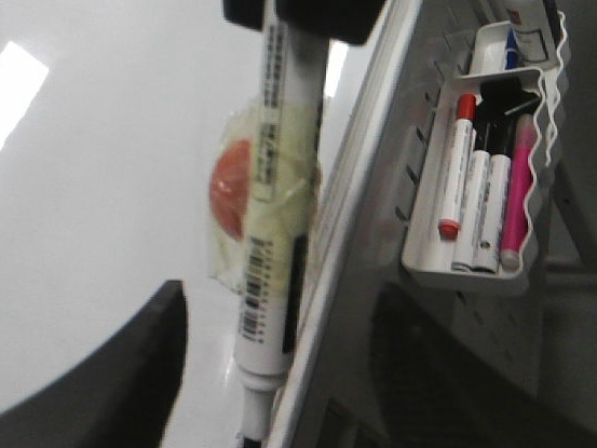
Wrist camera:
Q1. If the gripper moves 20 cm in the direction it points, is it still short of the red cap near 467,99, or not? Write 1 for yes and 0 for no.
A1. 1

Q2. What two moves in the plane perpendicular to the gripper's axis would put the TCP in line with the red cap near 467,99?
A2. Right: 6.8 in, down: 1.5 in

